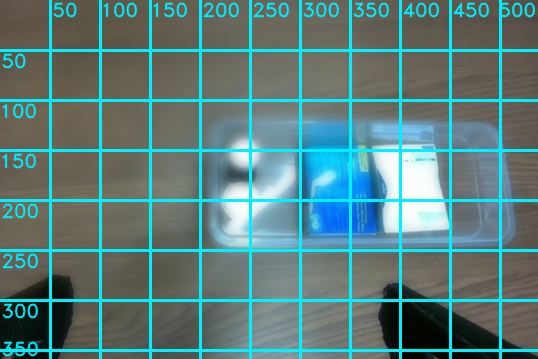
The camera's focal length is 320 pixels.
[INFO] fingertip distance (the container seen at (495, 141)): 0.396 m
